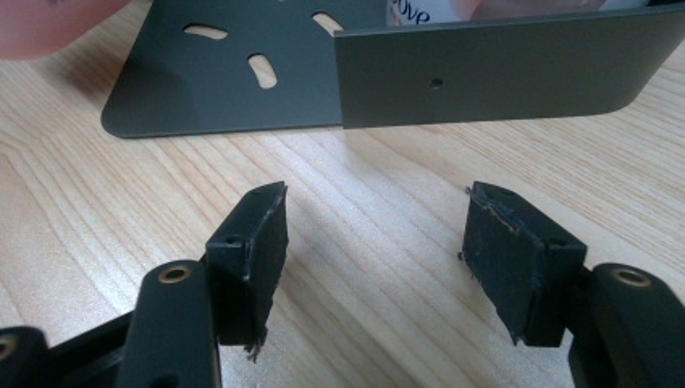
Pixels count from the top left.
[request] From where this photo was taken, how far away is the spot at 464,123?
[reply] 0.135 m, roughly.
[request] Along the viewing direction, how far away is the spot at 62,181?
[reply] The camera is 0.134 m from the spot at 62,181.
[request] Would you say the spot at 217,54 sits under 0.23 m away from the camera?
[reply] Yes
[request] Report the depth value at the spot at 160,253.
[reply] Its depth is about 0.116 m.
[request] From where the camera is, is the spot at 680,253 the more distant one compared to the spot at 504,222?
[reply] Yes
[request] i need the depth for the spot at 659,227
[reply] The depth is 0.109 m.
